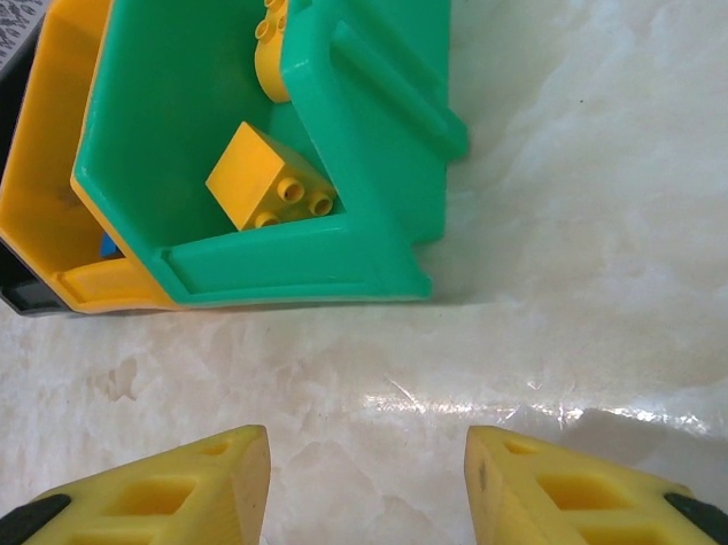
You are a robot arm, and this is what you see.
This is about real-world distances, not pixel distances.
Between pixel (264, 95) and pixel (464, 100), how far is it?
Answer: roughly 111 mm
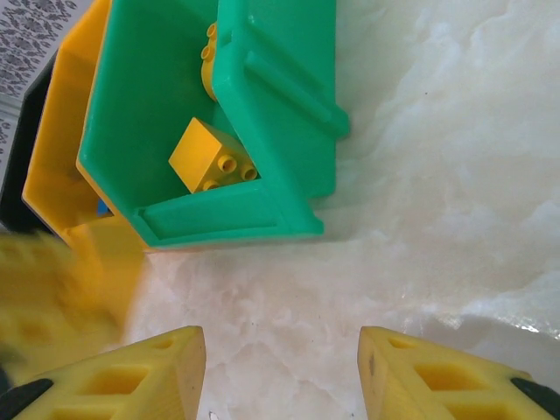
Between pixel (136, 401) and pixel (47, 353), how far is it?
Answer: roughly 82 mm
